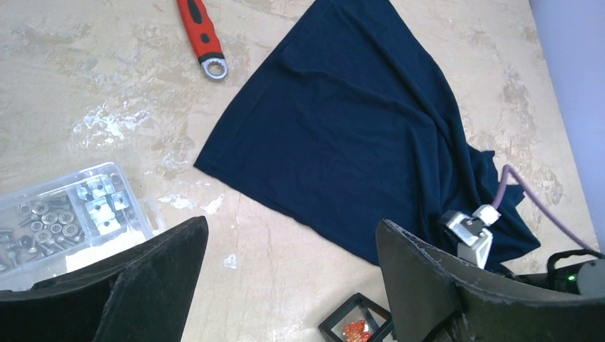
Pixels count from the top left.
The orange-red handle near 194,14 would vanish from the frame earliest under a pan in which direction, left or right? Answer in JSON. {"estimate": "right"}
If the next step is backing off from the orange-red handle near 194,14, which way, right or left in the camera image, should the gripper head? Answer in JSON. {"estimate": "right"}
